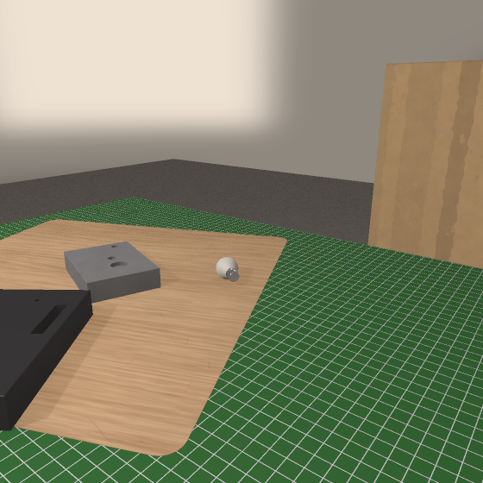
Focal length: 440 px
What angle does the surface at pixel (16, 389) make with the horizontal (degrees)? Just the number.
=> 89
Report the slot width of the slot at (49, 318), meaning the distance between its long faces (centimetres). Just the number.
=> 1.0
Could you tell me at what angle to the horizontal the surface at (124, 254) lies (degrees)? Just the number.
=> 0
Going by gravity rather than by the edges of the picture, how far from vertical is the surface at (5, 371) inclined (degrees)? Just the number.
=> 90
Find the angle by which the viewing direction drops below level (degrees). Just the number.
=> 18
